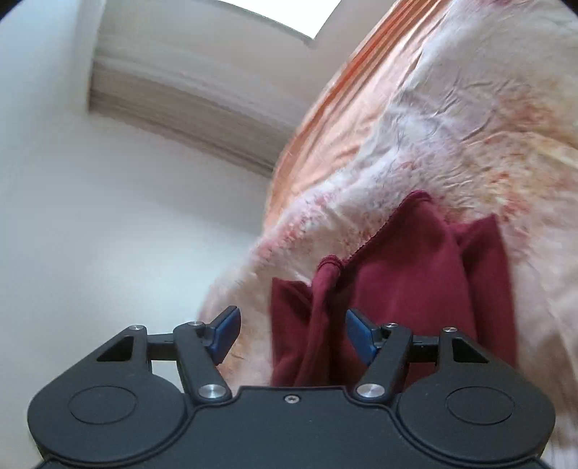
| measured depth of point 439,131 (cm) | 22.0 |
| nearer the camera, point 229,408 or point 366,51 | point 229,408 |
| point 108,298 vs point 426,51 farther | point 108,298 |
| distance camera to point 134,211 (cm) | 170.5 |
